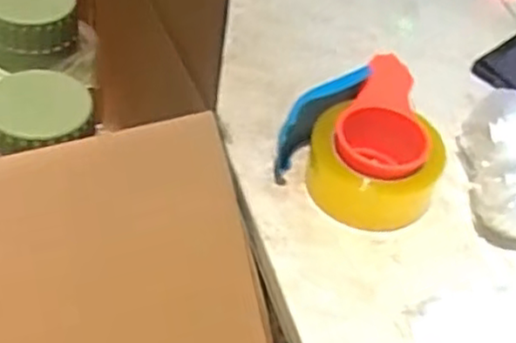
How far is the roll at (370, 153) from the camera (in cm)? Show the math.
Edge pixels: (378, 54), (378, 232)
Physical size ≈ 15.5 cm
Size in the image = 232 − 54 = 178 px
Focal length ≈ 700 px
Depth = focal length × physical size / size in the image = 700 × 15.5 / 178 = 61.0 cm
